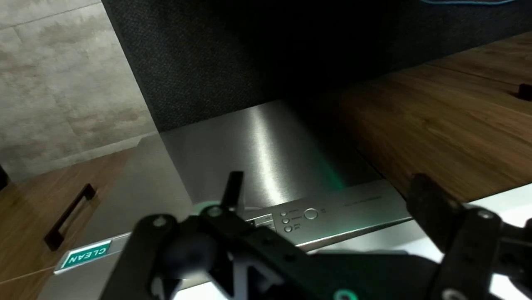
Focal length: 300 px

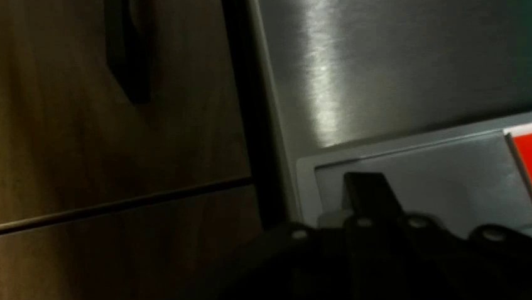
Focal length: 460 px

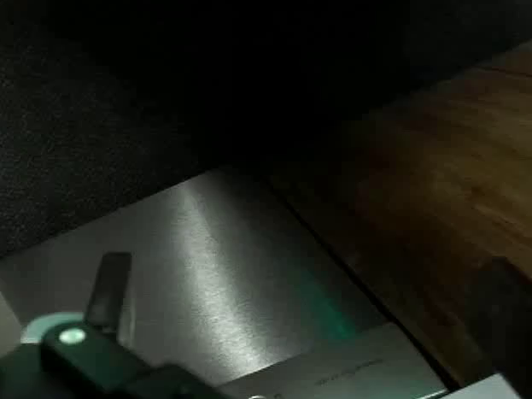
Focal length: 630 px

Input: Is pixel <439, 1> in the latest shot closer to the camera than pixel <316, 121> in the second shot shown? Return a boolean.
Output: False
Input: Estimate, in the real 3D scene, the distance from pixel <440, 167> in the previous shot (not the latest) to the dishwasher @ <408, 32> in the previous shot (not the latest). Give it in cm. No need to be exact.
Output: Roughly 7cm
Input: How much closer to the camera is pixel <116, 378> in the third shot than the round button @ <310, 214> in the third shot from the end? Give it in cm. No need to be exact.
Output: 38cm
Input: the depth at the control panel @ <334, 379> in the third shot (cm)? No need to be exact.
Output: Roughly 54cm
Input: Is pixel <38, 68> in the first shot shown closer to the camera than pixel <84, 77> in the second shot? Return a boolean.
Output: False
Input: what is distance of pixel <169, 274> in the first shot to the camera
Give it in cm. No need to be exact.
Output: Roughly 10cm
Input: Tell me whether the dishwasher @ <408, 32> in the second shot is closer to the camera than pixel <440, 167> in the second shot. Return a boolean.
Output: False
